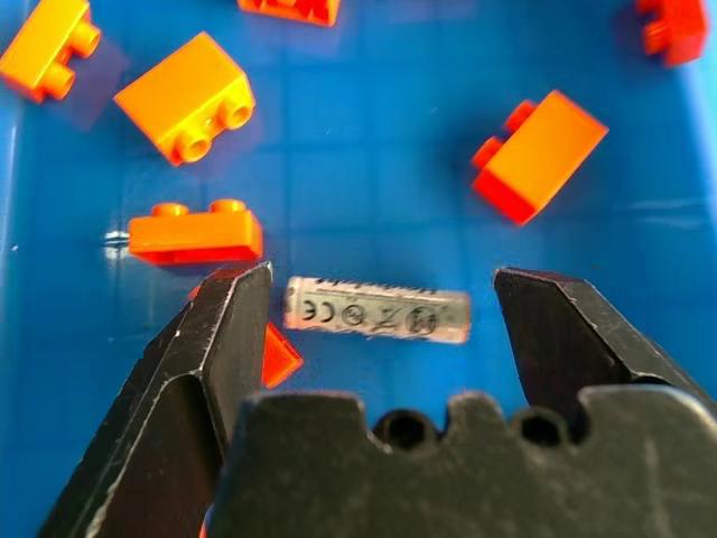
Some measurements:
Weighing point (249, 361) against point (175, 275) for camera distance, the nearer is point (249, 361).
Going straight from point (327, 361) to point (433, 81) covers 3.6 inches.
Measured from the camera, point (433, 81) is 5.4 inches away.
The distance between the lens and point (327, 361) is 4.6 inches.
